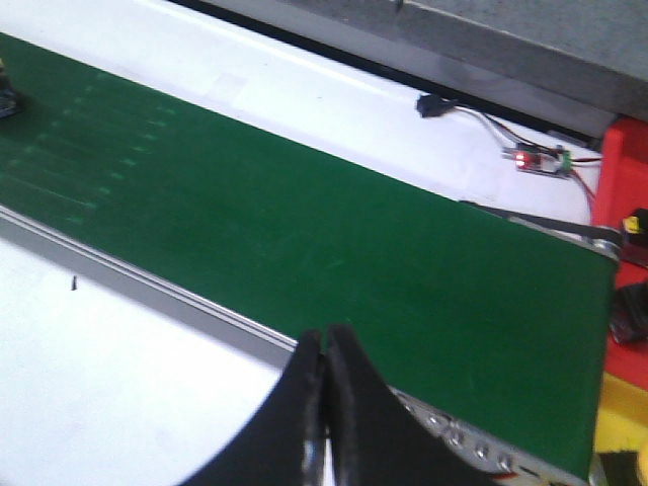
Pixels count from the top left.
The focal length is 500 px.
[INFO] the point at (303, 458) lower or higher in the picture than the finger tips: lower
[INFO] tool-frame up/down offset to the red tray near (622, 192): down: 5.6 centimetres
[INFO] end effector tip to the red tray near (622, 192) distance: 43.8 centimetres
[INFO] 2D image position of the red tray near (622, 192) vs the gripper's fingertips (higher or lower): higher
